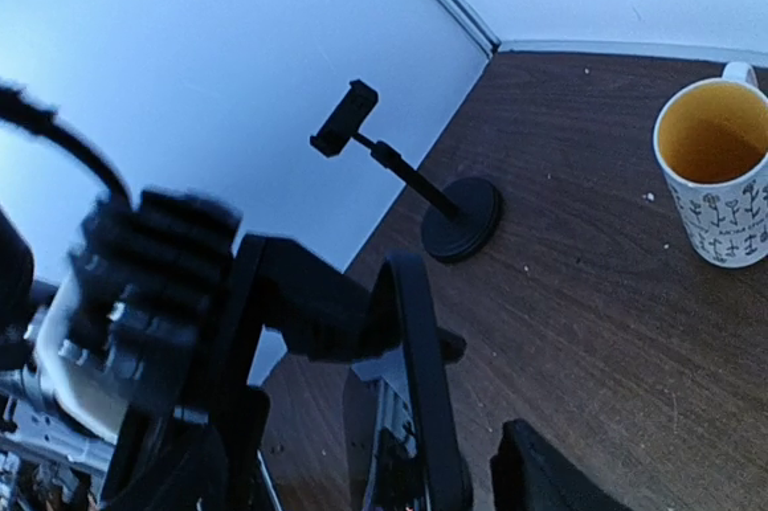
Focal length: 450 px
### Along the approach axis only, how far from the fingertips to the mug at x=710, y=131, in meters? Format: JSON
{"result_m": 0.187}

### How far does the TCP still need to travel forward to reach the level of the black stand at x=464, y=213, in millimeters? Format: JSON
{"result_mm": 406}

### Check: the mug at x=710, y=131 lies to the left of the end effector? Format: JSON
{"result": false}

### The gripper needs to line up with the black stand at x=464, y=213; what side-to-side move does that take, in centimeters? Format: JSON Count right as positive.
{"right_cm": 12.9}

